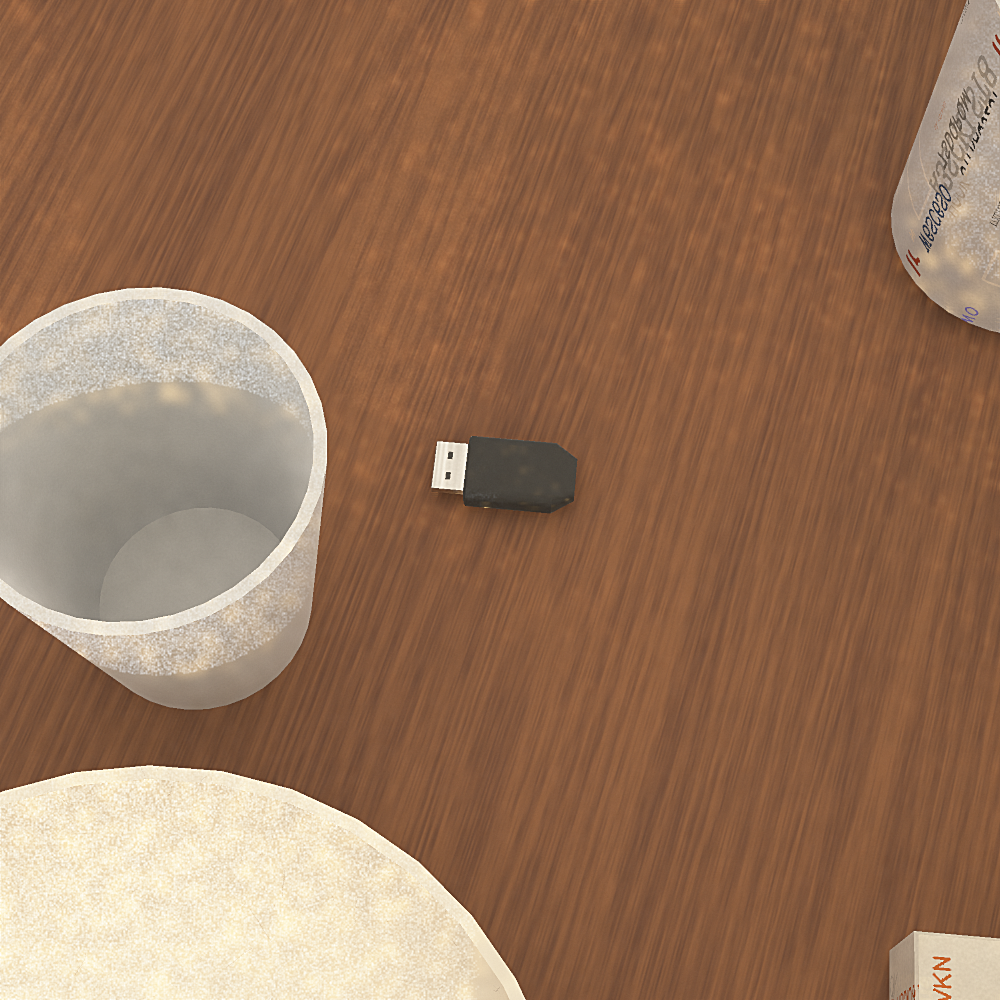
Seen from the camera, the spot at x=456, y=935 lies at a depth of 368 mm.
In this image, the depth of the cup near x=162, y=491 is roughly 450 mm.
Measured from the camera, the farther of the plug near x=506, y=473 and the spot at x=80, y=835 is the plug near x=506, y=473.
In camera coordinates, the spot at x=621, y=112 has a depth of 519 mm.
